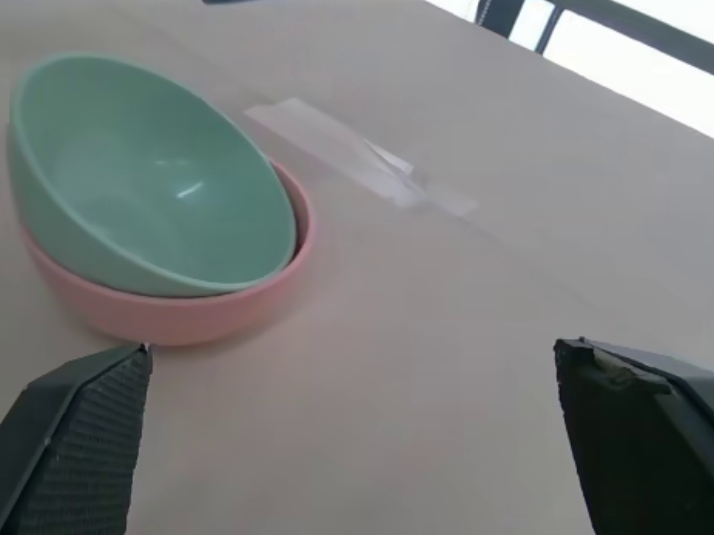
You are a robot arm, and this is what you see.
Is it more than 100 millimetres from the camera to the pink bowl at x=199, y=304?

Yes

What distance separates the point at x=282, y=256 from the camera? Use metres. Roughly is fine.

0.28 metres

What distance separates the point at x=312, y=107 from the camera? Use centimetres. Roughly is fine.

50 centimetres

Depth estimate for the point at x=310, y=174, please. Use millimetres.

422 millimetres

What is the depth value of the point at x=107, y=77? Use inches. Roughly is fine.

11 inches

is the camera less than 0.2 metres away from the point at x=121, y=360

Yes

